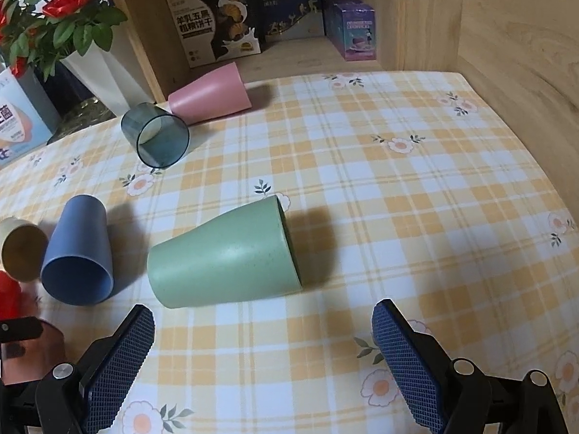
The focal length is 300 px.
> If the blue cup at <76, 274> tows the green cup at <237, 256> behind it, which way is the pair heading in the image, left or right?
left
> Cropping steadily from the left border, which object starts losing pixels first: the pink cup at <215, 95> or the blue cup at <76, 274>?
the blue cup
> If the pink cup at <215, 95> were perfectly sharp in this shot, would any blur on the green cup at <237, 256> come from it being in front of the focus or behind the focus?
in front of the focus
